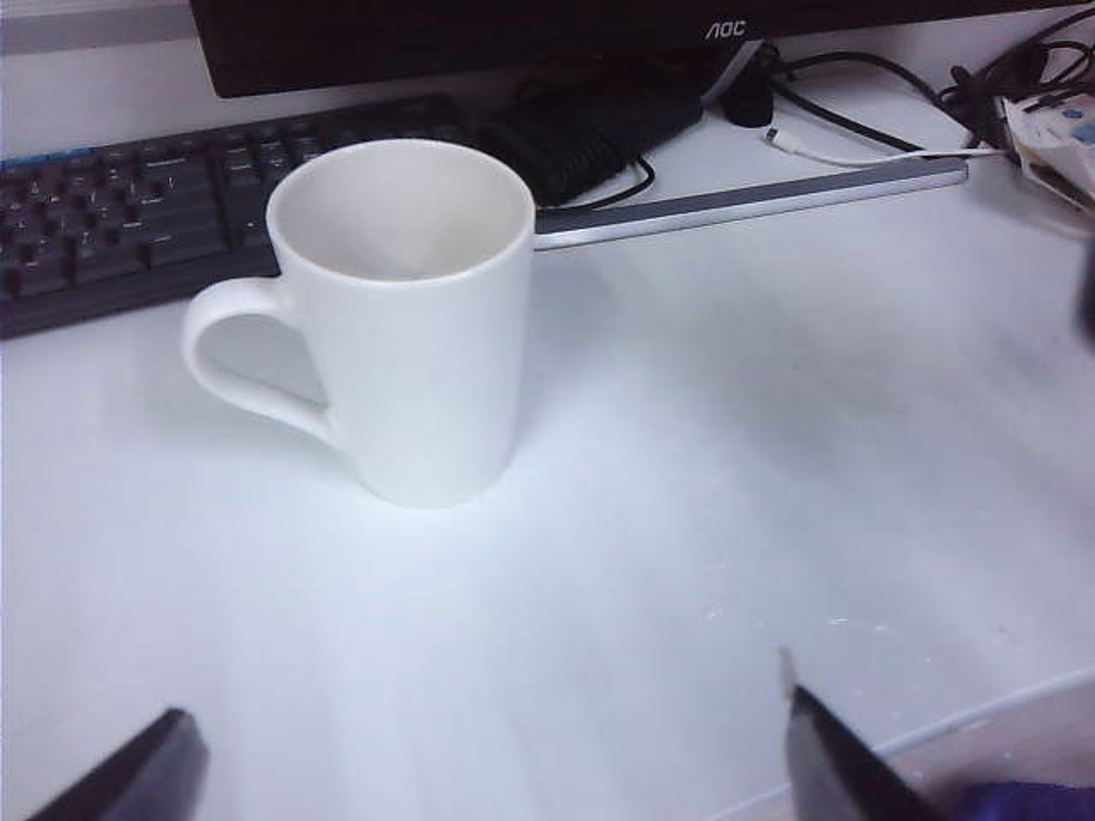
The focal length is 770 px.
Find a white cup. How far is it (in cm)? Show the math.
Location: (401, 238)
Endpoints: (316, 436), (486, 157)
Apparent size = sqrt((486 - 316)^2 + (436 - 157)^2) = 327 px
Actual size ≈ 12.6 cm
Distance from the camera = focal length * actual size / apparent size = 770 * 12.6 / 327 = 29.7 cm
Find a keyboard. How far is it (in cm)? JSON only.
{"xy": [112, 230], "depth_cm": 39.6}
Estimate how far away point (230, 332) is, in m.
0.388
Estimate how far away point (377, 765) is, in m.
0.256
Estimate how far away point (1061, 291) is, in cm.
44.4
